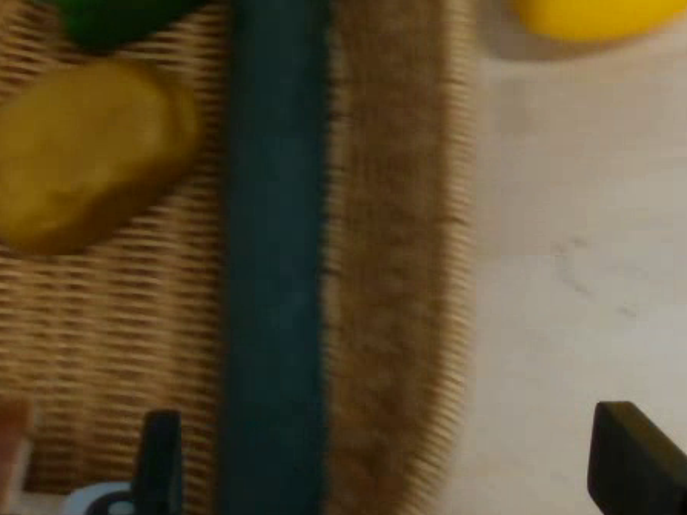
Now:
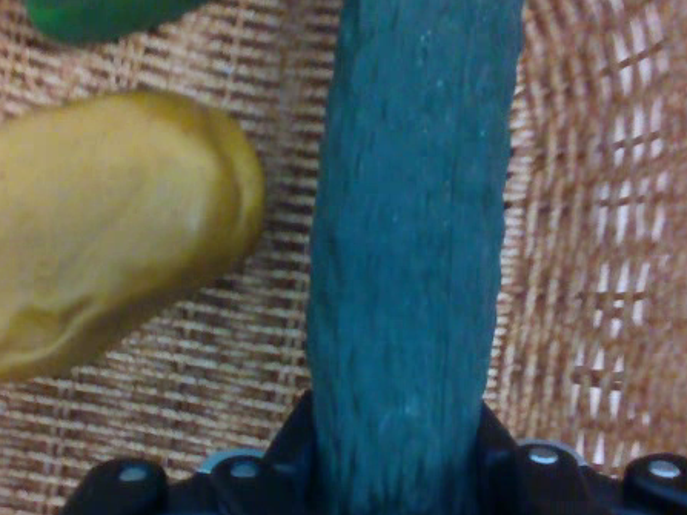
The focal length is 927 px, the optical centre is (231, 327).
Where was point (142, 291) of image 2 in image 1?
[123, 182]
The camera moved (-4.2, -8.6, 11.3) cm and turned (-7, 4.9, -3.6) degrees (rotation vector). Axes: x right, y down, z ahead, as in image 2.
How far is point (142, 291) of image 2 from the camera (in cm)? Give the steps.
Same point in image 1: (123, 182)
Lens distortion: small
With the camera's turn undone = (123, 182) rotated by (7, -4.9, 3.6) degrees = (51, 51)
Shift in y = 51 - 291 = -240 px
Pixels from centre = 51 - 327 = -276 px
Depth = (focal length * move down - pixels from centre * move ahead) / shift = (927 * (-8.6) - (-276) * 11.3) / (-240) = (-7972.2 - (-3118.8)) / (-240) = -4853.4 / (-240) = 20.2 cm
